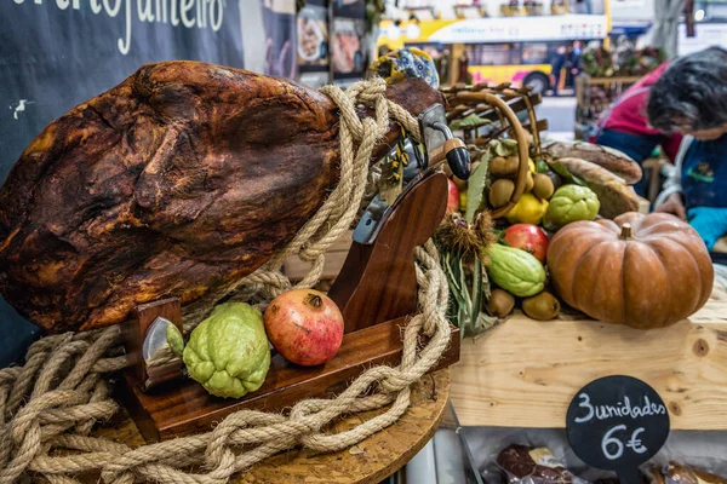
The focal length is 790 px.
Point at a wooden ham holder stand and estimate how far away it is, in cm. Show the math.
Pixel: (288, 384)
Edges: (138, 425), (444, 214)
Size in pixels = sqrt((444 - 138)^2 + (425 - 214)^2) = 372 px
Real size ≈ 41.0 cm
Distance = focal length * real size / size in pixels = 790 * 41.0 / 372 = 87.1 cm
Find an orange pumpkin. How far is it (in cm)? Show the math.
Pixel: (631, 269)
Edges: (548, 261), (713, 277)
Size in pixels = sqrt((713 - 548)^2 + (277 - 261)^2) = 166 px
Real size ≈ 22.6 cm
Distance = focal length * real size / size in pixels = 790 * 22.6 / 166 = 107.6 cm
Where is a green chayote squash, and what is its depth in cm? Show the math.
Pixel: (229, 351)
Edges: (219, 396), (240, 303)
Size in pixels = sqrt((240 - 219)^2 + (396 - 303)^2) = 95 px
Real size ≈ 9.3 cm
Distance = focal length * real size / size in pixels = 790 * 9.3 / 95 = 77.3 cm
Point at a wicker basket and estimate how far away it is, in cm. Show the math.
Pixel: (499, 125)
Edges: (475, 85), (524, 189)
Size in pixels = sqrt((524 - 475)^2 + (189 - 85)^2) = 115 px
Real size ≈ 19.1 cm
Distance = focal length * real size / size in pixels = 790 * 19.1 / 115 = 131.2 cm
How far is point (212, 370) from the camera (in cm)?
75.6
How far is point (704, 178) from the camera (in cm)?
176.8
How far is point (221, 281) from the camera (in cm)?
83.1
